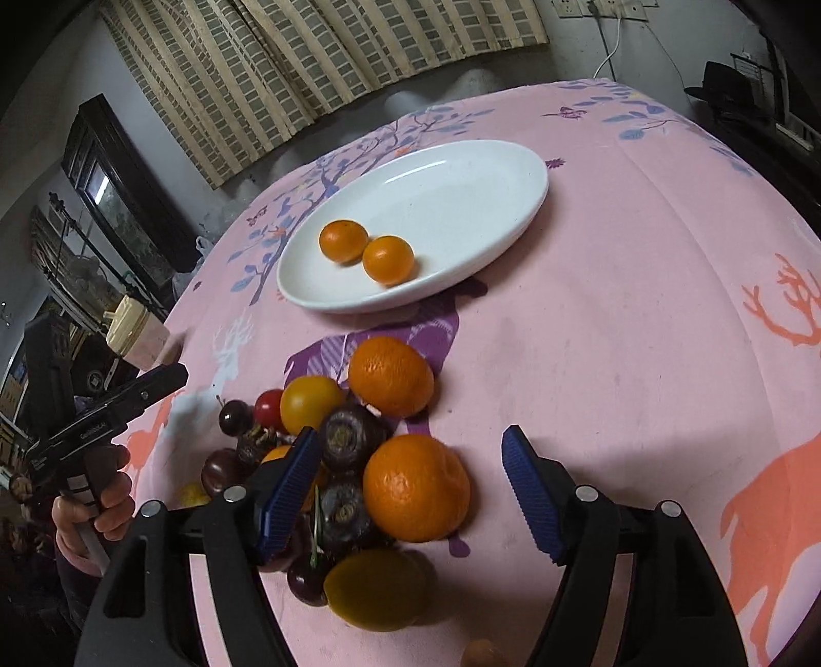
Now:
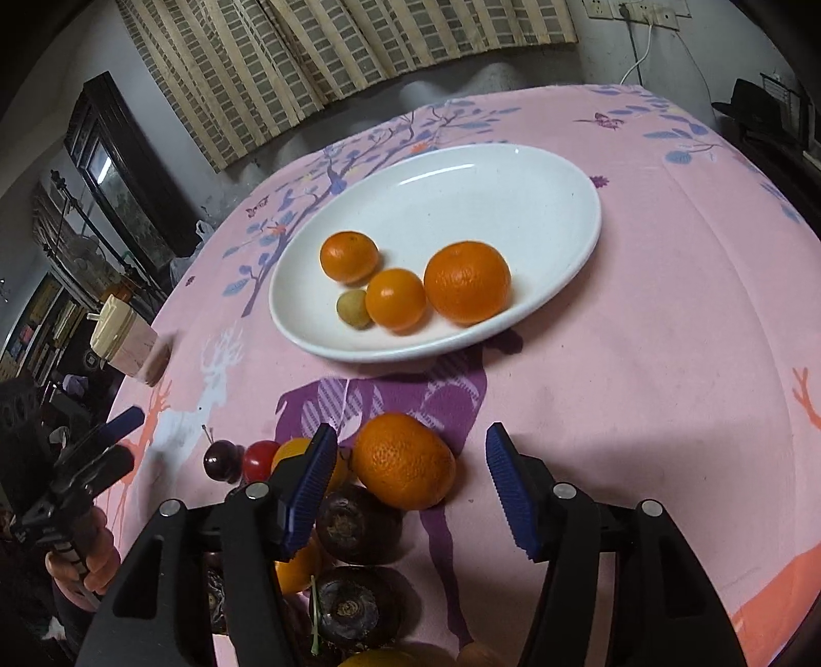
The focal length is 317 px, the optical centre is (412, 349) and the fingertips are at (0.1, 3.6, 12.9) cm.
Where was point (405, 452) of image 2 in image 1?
[388, 356]
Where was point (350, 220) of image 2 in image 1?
[343, 213]
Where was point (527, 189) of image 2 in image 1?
[493, 175]
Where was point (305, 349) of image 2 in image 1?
[310, 308]
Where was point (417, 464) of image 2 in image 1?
[399, 366]
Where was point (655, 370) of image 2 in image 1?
[602, 297]
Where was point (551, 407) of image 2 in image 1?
[513, 332]
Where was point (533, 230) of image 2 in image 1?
[497, 206]
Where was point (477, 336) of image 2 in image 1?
[449, 281]
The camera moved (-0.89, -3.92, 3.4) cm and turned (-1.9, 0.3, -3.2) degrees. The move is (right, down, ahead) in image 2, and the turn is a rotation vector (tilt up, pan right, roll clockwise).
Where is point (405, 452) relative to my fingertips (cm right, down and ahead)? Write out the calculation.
Same point in image 1: (388, 356)
Lens distortion: small
Without the rotation = (388, 356) rotated by (1.9, -0.3, 3.2) degrees = (386, 344)
Shift in y = 344 - 452 = -108 px
Pixels from centre = 344 - 349 = -5 px
Depth = (focal length * move down - pixels from centre * move ahead) / shift = (317 * (-3.92) - (-5) * 3.4) / (-108) = (-1242.64 - (-17)) / (-108) = -1225.64 / (-108) = 11.3 cm
Right of the camera = (x - centre x) * depth / focal length = (405 - 412) * 11.3 / 317 = -0.2 cm
Down from the camera = (y - centre y) * depth / focal length = (452 - 349) * 11.3 / 317 = 3.7 cm
Offset = (right, down, depth) - fingertips = (-0.2, 3.7, 11.3) - (0.1, 3.6, 12.9) = (-0.3, 0.1, -1.6) cm
If I closed now, would that point be between the fingertips? yes
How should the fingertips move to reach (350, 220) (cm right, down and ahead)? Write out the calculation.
Same point in image 1: (343, 213)
Lens distortion: too large to triangulate
Estimated depth: about 29.7 cm
Right of the camera: about -6.3 cm
Down from the camera: about -13.0 cm
Offset = (right, down, depth) - fingertips = (-6.3, -13.0, 29.7) - (0.1, 3.6, 12.9) = (-6.4, -16.6, 16.8) cm
If I closed now, would that point be between the fingertips? no
